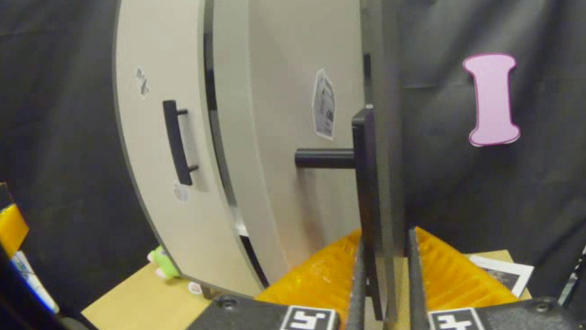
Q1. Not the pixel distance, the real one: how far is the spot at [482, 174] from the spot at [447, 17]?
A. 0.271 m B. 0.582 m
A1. B

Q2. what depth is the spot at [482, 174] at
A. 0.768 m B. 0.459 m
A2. A

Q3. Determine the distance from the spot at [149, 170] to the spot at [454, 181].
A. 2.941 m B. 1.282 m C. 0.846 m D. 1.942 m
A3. C

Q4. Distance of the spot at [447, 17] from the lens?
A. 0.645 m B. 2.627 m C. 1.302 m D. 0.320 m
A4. A

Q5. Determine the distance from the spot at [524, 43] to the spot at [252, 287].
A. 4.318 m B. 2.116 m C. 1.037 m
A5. C

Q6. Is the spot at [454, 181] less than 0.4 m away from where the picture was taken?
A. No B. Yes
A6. A

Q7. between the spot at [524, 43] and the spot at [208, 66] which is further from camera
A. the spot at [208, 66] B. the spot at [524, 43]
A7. B

